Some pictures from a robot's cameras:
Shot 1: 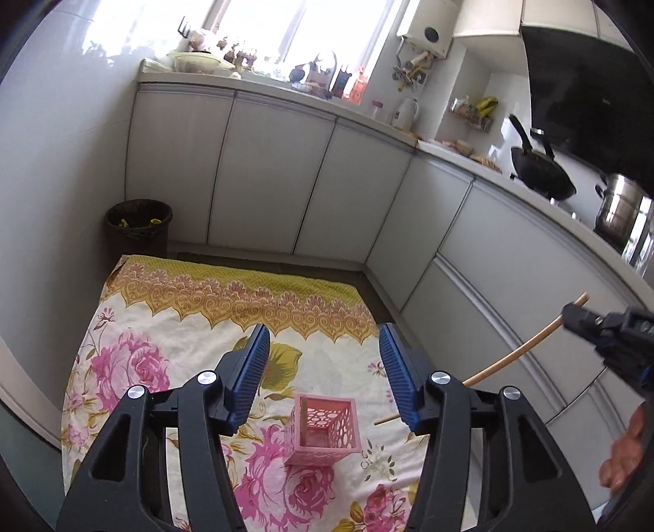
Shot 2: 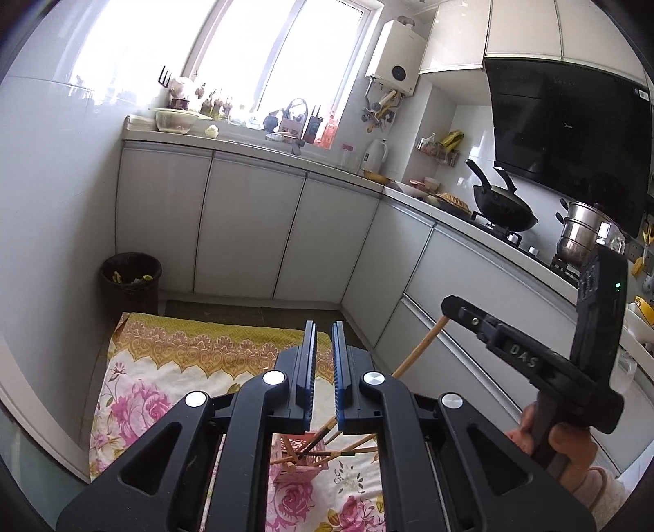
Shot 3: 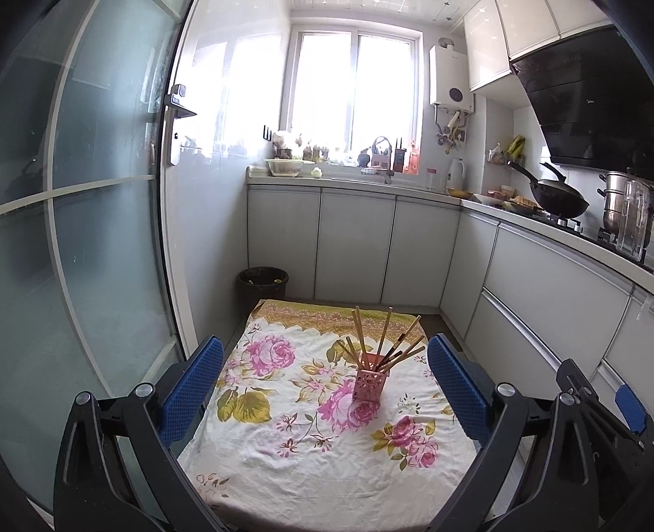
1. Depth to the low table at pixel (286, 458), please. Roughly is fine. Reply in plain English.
15 inches or so.
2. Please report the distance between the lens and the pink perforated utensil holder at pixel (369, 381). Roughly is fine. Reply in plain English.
About 21 inches from the camera.
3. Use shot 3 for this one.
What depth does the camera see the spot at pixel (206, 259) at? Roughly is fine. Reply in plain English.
About 35 inches.
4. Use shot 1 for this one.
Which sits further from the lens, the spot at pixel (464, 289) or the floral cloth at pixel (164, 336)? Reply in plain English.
I'd go with the spot at pixel (464, 289).
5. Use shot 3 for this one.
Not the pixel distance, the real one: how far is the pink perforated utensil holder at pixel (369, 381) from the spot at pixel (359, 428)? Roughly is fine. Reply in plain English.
I'd say 4 inches.
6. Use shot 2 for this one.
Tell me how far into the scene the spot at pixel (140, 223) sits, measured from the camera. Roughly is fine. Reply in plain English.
Approximately 32 inches.
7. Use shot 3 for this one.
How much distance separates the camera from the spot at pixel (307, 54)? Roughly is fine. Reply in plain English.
I'd estimate 60 inches.
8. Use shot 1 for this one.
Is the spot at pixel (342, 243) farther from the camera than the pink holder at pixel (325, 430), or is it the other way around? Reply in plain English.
The more distant is the spot at pixel (342, 243).
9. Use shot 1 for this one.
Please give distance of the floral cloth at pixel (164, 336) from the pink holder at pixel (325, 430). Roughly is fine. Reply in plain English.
Somewhere around 12 inches.
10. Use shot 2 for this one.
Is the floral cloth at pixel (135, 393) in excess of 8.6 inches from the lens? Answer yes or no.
Yes
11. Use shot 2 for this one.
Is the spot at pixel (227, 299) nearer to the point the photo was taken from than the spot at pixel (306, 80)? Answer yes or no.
Yes
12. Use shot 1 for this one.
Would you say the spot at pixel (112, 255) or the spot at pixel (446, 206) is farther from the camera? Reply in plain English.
The spot at pixel (446, 206) is deeper.
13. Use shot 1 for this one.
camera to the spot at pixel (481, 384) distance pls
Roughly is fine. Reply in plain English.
The spot at pixel (481, 384) sits about 25 inches away.
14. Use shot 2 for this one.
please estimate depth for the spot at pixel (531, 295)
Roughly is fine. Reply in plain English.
Somewhere near 21 inches.
